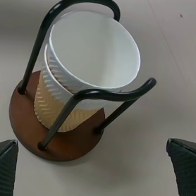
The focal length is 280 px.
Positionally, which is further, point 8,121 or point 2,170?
point 8,121

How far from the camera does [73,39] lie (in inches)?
9.03

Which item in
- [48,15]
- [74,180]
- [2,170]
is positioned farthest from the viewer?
[74,180]

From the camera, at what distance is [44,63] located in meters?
0.214

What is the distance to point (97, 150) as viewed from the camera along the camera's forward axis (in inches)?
11.76

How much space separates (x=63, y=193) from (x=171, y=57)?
0.259m

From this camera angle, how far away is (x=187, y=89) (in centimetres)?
40.3

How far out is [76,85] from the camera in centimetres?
19.5

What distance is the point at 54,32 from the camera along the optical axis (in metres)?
0.205

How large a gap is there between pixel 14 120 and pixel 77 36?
0.341 ft

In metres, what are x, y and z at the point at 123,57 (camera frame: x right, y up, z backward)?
(0.020, 0.033, -0.237)

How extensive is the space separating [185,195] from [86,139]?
196mm

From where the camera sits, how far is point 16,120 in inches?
10.53

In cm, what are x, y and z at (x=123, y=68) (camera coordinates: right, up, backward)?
(2.0, 2.4, -23.5)

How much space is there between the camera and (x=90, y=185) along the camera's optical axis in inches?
10.90

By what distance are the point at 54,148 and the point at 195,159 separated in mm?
197

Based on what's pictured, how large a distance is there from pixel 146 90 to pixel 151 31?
0.256 meters

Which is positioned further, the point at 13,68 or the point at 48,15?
the point at 13,68

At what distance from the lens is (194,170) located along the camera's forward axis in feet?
0.289

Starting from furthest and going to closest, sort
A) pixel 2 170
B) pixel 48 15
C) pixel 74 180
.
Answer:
pixel 74 180 → pixel 48 15 → pixel 2 170

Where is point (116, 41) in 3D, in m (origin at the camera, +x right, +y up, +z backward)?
(0.015, 0.046, -0.237)

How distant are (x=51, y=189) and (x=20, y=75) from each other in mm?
129
